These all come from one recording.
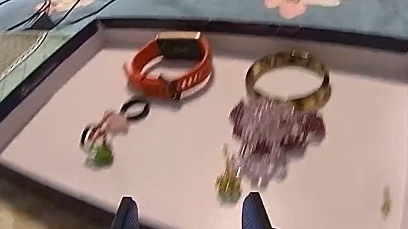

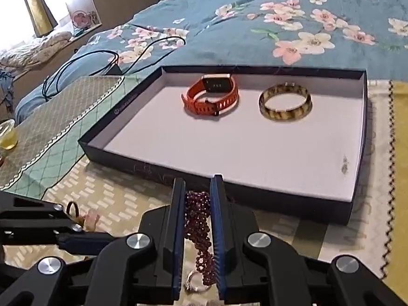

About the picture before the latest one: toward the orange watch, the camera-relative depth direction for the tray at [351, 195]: farther
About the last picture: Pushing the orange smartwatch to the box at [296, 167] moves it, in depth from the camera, closer
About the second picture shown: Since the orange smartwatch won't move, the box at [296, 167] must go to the left in the image to meet it.
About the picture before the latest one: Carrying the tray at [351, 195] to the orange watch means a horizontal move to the left in the frame.
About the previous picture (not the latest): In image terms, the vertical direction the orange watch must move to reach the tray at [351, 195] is down.
